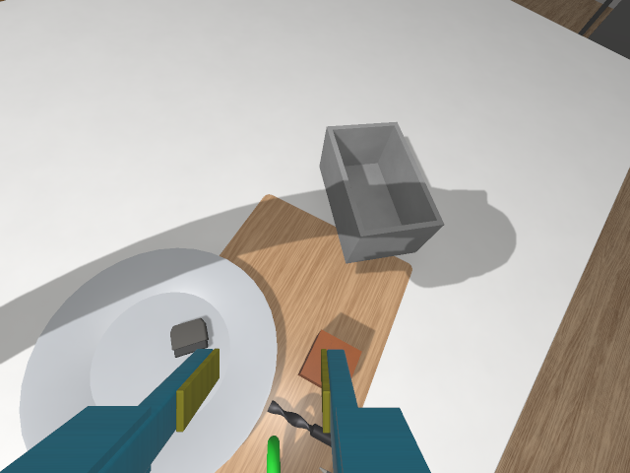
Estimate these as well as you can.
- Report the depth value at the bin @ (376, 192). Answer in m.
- 0.430 m
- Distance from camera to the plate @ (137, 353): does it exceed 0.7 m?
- No
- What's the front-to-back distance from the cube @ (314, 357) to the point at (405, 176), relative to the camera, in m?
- 0.104 m
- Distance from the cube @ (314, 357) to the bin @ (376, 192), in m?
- 0.255 m
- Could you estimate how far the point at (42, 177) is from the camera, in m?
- 0.384 m
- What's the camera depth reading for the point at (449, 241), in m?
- 0.408 m
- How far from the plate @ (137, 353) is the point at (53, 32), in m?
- 0.612 m
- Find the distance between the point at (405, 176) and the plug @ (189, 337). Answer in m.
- 0.323 m
